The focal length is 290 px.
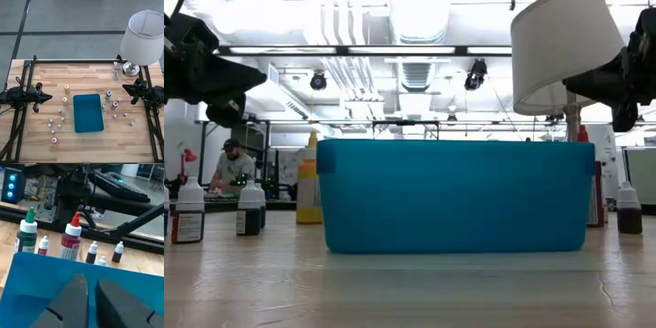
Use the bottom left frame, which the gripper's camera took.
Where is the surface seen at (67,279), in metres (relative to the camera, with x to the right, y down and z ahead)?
(-0.023, 0.051, 0.442)

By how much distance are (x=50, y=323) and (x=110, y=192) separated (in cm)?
85.8

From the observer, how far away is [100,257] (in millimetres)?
691

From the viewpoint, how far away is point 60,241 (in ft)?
2.376

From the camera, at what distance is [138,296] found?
465 mm

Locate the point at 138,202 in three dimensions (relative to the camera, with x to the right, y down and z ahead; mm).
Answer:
(180, -140, 919)

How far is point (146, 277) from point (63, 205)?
388mm

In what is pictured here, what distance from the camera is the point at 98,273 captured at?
0.441 metres

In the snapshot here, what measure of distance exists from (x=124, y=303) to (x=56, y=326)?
0.92 inches

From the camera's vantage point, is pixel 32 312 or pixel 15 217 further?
pixel 15 217

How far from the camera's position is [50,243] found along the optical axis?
2.288 feet

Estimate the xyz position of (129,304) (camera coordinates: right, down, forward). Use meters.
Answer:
(0.013, 0.016, 0.080)

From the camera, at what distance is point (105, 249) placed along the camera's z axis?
0.743 meters

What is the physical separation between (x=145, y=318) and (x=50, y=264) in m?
0.363

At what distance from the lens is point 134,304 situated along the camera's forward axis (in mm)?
80

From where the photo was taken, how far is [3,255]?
56.7 cm

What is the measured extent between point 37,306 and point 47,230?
373mm

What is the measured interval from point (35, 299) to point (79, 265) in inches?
3.39

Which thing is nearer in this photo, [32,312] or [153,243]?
[32,312]

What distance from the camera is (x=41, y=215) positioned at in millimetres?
826
